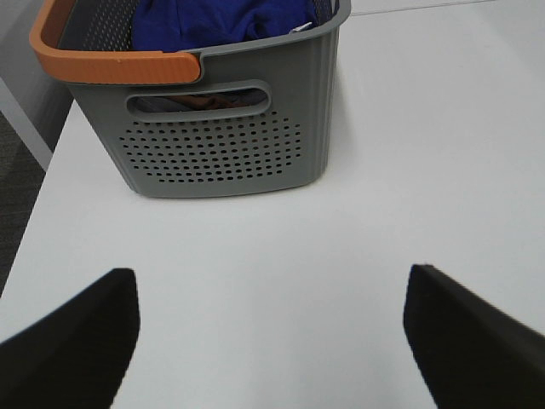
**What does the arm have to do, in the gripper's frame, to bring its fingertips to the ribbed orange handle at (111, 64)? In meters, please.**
0.119 meters left, 0.044 meters up, 0.237 meters forward

